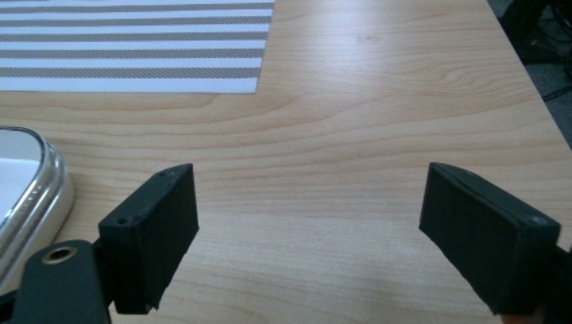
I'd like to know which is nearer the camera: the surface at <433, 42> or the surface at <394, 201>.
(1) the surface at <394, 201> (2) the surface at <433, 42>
1
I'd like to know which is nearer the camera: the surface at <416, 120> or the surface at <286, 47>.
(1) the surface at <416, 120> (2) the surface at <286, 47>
1
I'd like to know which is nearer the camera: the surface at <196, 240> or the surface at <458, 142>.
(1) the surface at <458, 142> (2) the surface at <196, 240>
2
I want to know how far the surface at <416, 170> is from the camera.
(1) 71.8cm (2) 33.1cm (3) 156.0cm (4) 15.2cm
4
